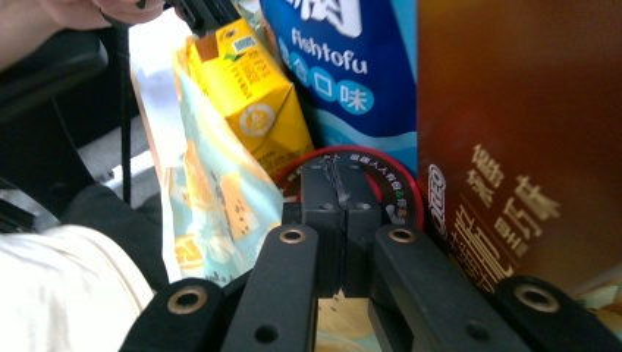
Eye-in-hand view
Query: Estimate, in the real 3D scene, the distance from point (399, 56) to the red-rimmed round lid at (396, 182). Report lengths in inches. A rough figure will do.
Result: ~2 inches
Query: Tell me the distance from the viewpoint to the red-rimmed round lid at (396, 182). Report lengths in inches. A rough figure will do.
Result: It's roughly 5 inches from the lens.
Query: camera to point (84, 277) distance pls
Report lengths in inches. A rough figure will do.
Result: Roughly 8 inches.
Query: Need to know the nearer one: point (399, 56) or point (157, 235).
Result: Point (399, 56).
Query: Can you tell if point (88, 304) is closer to the camera than point (228, 57)? (Y/N)
Result: N
Query: Can you tell how far point (188, 43) is from the camera? Report lengths in inches. A rough figure will do.
Result: The camera is 6 inches from point (188, 43).
